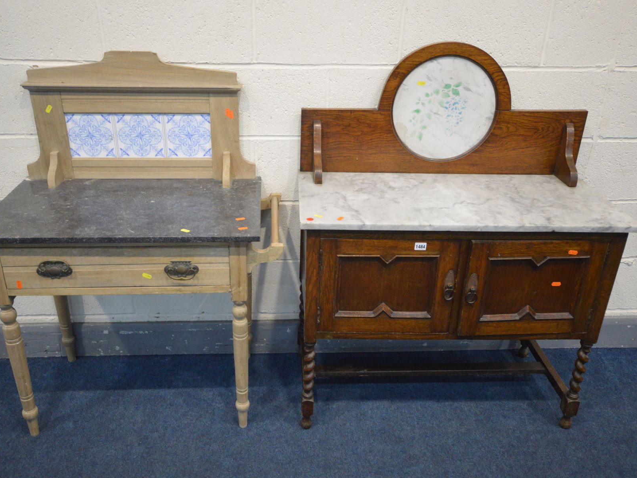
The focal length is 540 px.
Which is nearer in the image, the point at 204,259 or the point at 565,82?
the point at 204,259

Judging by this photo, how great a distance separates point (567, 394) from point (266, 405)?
1.13 metres

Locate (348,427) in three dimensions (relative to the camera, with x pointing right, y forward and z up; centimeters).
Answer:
(11, 202, -70)

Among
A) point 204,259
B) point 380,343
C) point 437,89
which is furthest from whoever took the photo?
point 380,343

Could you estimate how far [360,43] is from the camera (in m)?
1.91

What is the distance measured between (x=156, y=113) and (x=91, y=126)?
239 millimetres

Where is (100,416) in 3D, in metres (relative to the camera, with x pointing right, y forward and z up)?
(-0.82, 2.03, -0.67)

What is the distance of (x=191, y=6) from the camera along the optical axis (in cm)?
182

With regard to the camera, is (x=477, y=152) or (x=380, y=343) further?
(x=380, y=343)

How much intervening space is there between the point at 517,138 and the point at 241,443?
1.49 metres

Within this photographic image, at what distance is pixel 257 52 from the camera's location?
190 cm

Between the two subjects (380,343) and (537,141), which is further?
(380,343)

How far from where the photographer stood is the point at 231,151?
199cm

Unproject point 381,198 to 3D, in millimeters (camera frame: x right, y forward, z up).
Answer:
(207, 1798, 135)

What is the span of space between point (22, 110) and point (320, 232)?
119 cm

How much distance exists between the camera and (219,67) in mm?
1913

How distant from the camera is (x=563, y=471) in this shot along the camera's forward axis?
6.13ft

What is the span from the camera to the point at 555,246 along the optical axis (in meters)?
1.71

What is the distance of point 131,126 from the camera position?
76.5 inches

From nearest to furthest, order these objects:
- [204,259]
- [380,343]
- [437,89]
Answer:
1. [204,259]
2. [437,89]
3. [380,343]

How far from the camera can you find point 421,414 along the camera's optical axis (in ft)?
6.86

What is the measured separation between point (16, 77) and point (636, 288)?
2652mm

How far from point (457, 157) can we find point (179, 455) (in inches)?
57.6
